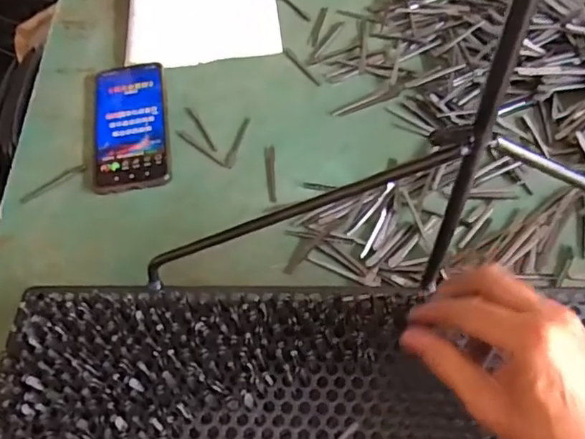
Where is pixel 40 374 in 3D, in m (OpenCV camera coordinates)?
(-0.172, 0.106, 0.387)

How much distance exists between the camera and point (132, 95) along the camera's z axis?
2.017ft

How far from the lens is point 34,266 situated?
1.708 ft

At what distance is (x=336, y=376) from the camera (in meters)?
0.385

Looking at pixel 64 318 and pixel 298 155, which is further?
pixel 298 155

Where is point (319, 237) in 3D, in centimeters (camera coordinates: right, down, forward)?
(2.4, 1.6, 51.5)

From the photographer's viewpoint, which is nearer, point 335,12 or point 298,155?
point 298,155

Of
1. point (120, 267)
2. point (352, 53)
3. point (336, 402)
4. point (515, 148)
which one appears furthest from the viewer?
point (352, 53)

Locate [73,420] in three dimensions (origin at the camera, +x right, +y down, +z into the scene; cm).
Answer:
(-14.2, 13.0, 36.6)

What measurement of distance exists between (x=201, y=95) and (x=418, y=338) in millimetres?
395

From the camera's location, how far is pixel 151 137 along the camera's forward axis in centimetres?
58.0

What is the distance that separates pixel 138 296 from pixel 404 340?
194 mm

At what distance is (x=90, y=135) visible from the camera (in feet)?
1.938

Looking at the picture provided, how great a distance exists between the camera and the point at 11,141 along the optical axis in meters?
0.593

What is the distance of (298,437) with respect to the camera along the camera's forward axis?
0.364m

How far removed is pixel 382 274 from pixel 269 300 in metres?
0.126

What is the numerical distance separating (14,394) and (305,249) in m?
0.253

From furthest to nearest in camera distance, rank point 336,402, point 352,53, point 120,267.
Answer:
point 352,53 → point 120,267 → point 336,402

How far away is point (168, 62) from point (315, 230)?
27.6 centimetres

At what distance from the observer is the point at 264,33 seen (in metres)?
0.667

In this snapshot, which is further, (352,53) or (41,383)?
(352,53)

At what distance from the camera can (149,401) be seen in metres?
0.374

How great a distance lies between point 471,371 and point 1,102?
1.806 feet
